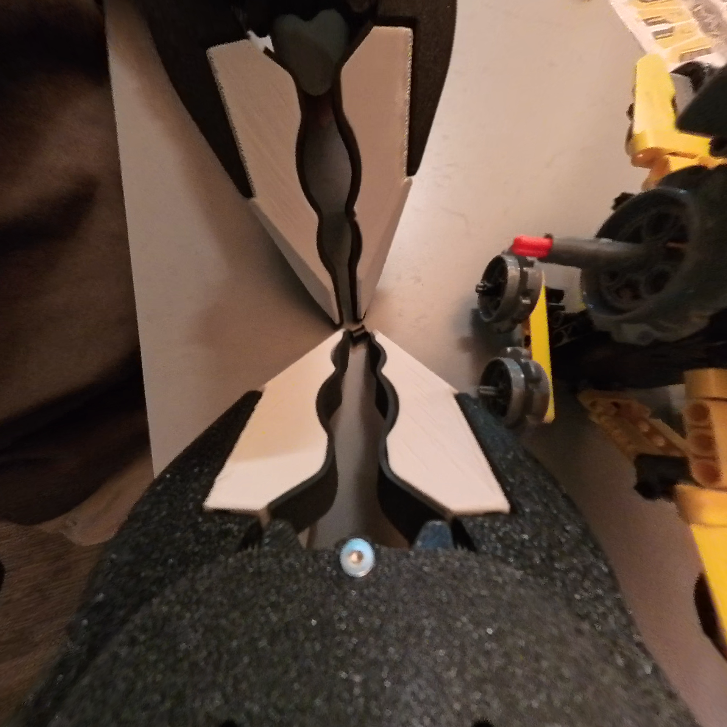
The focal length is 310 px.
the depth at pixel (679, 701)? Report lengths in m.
Roughly 0.041 m.
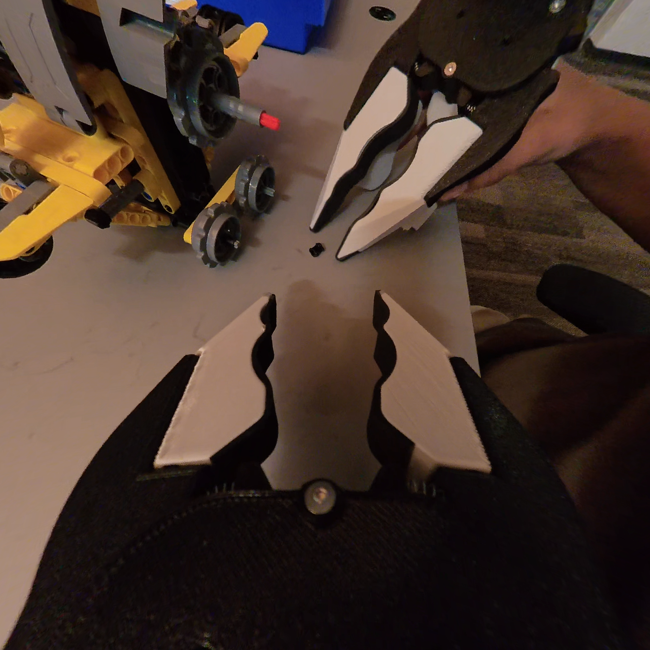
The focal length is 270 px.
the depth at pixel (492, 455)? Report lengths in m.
Roughly 0.064 m.
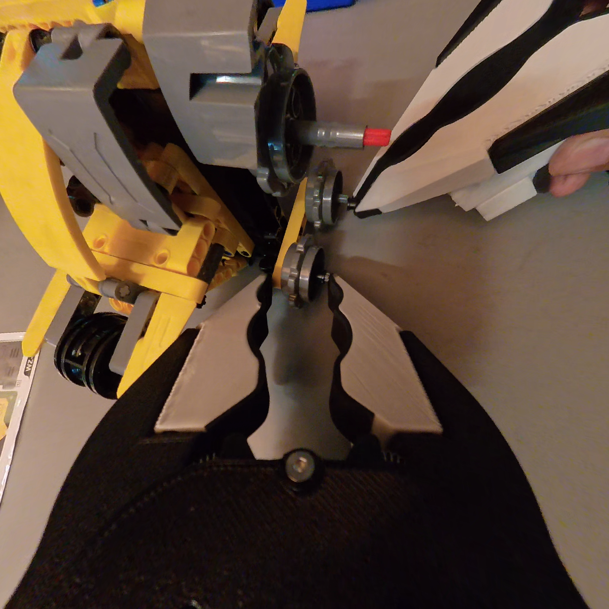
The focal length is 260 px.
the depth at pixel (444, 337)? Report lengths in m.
Roughly 0.140 m.
